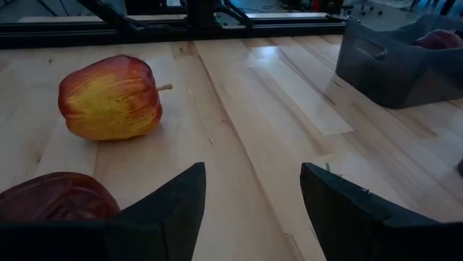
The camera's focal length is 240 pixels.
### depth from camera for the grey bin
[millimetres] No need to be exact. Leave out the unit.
272

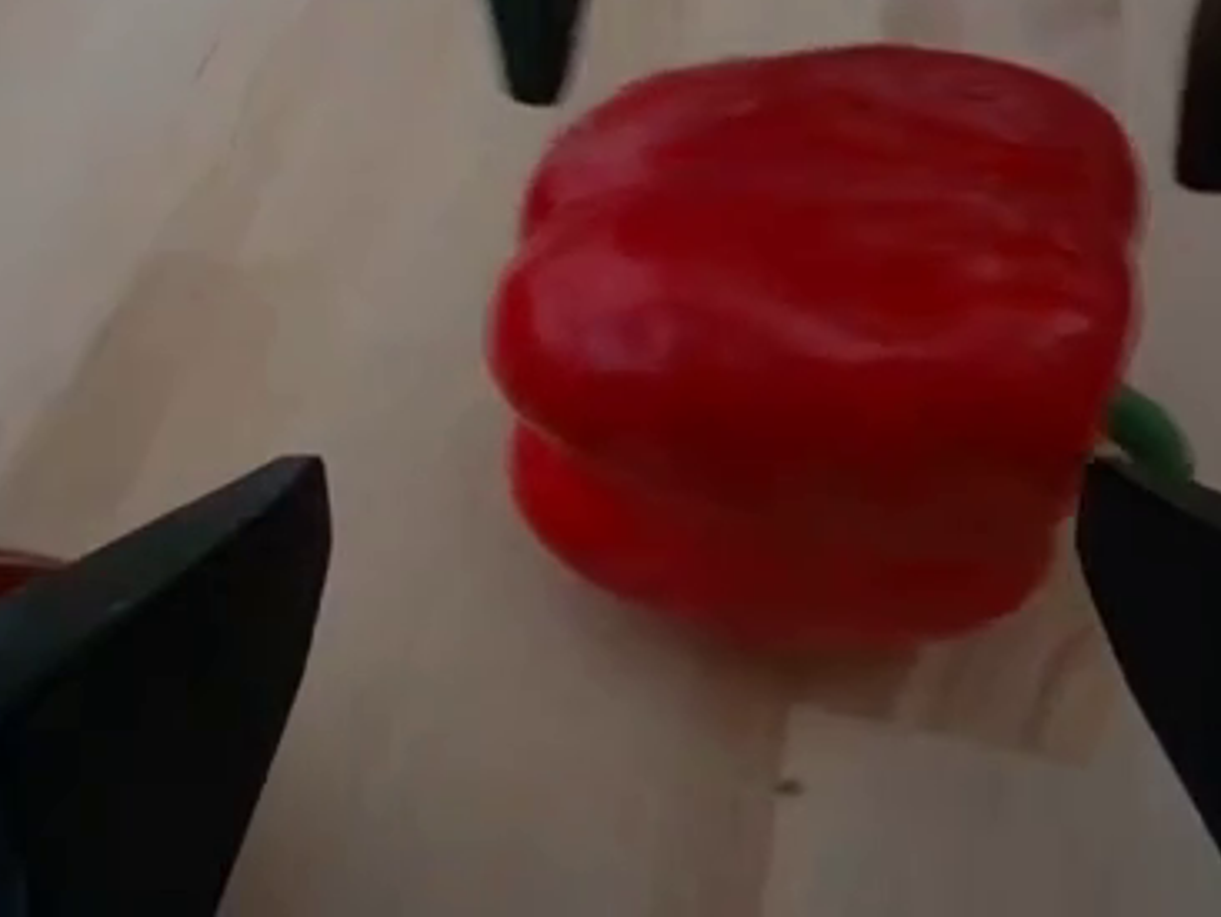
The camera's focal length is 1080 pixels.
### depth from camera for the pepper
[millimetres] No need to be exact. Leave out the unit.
116

